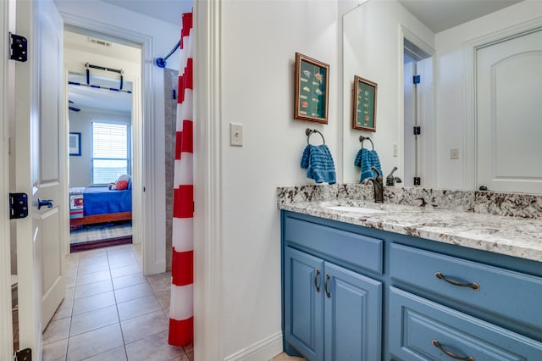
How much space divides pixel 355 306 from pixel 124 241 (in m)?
3.73

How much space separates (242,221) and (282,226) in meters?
0.27

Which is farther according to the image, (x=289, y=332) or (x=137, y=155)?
(x=137, y=155)

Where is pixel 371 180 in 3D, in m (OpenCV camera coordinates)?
(0.64, 0.00, 1.68)

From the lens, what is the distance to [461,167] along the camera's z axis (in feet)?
4.15

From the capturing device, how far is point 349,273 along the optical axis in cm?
113

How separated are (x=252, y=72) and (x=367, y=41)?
0.91m

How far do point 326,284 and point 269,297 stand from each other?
15.1 inches

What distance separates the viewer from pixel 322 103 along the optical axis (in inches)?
65.6

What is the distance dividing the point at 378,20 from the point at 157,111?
2.13 metres

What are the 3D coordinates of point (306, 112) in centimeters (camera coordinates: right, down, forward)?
(22, -41, 158)

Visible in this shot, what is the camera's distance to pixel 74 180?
646 cm

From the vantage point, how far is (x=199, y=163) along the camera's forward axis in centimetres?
128

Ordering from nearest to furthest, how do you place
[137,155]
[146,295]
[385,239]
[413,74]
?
[385,239] → [413,74] → [146,295] → [137,155]

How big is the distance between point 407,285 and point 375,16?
1.64 meters

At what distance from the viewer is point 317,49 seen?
1.66 m

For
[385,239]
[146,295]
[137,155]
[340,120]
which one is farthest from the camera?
[137,155]

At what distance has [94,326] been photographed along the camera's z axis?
69.2 inches

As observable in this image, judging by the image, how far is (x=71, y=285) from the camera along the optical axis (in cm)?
239

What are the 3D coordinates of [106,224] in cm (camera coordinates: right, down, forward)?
(-305, 81, 483)

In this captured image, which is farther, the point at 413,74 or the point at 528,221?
the point at 413,74

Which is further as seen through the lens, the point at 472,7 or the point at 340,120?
the point at 340,120

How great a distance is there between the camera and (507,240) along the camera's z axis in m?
0.73
